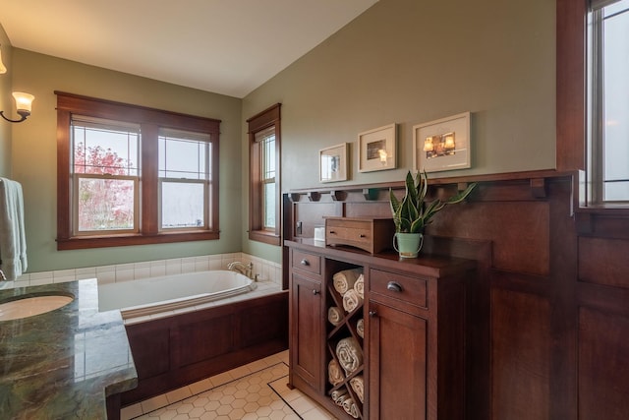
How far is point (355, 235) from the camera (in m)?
1.669
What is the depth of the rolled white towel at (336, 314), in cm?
184.2
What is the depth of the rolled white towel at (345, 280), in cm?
182.6
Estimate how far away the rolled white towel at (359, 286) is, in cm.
171.8
